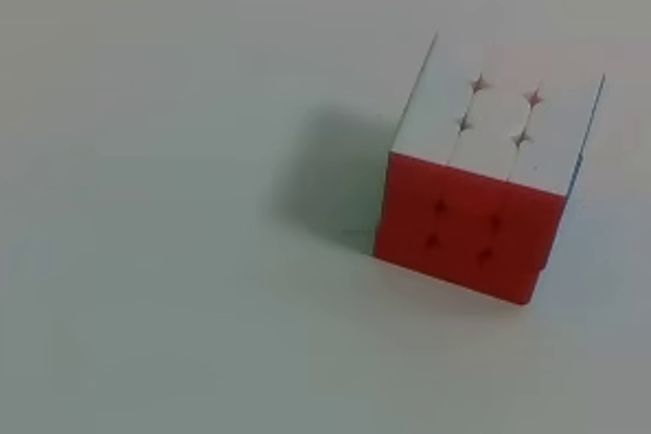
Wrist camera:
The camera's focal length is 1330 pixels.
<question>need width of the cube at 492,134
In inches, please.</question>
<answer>about 2.1 inches</answer>
